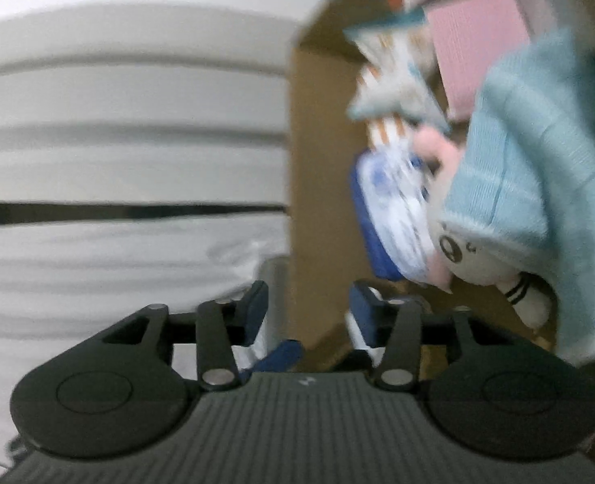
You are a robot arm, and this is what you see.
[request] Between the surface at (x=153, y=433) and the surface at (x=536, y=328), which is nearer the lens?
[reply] That's the surface at (x=153, y=433).
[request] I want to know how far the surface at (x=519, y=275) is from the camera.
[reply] About 16.4 cm from the camera.
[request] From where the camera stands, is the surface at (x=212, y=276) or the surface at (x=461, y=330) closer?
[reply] the surface at (x=461, y=330)
